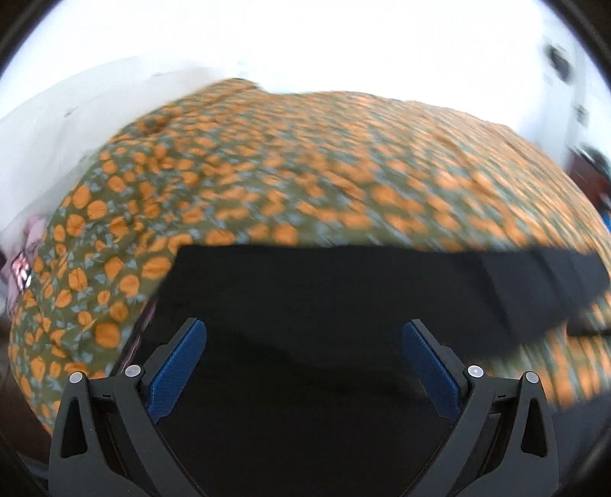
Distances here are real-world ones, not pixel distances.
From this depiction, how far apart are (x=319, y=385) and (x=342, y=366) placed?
0.026 meters

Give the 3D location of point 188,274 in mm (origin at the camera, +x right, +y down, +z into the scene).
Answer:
(-150, 28, 284)

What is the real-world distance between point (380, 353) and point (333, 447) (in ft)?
0.302

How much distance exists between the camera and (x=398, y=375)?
0.174 meters

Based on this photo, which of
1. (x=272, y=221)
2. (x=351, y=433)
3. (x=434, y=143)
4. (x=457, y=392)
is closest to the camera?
(x=457, y=392)

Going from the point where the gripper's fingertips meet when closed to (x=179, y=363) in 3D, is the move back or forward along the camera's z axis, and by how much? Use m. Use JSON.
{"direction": "back", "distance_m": 0.052}

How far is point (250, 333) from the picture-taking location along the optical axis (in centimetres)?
21.2

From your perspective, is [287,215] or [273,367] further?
[287,215]

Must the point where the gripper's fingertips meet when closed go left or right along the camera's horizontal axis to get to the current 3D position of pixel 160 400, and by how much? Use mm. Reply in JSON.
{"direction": "left", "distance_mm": 48}

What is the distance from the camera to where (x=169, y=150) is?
532 millimetres

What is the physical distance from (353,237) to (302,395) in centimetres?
21.5

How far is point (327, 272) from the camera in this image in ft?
0.917

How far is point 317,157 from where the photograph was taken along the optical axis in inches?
19.96

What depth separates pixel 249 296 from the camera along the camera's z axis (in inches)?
10.11

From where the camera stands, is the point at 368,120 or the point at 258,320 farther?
the point at 368,120

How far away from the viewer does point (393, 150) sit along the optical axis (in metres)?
0.524

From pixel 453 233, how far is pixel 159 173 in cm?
64.6

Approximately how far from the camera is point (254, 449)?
0.140 metres

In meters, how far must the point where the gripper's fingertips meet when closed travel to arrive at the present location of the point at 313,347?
0.087

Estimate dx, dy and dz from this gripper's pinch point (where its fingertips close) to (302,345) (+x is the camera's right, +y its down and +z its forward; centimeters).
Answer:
(0.0, 4.8, 7.2)

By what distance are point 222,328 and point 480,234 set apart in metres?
0.381

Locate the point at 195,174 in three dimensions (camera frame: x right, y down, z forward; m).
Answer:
(-0.256, -0.188, 0.502)

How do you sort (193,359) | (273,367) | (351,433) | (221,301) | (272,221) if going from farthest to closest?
(272,221) > (221,301) > (273,367) > (351,433) > (193,359)

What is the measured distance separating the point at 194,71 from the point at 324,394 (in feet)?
4.269

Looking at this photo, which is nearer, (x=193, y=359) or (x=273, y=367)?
(x=193, y=359)

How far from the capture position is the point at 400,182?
0.406 metres

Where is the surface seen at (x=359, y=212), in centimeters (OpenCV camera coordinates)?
(8.8, -6.3, 35.9)
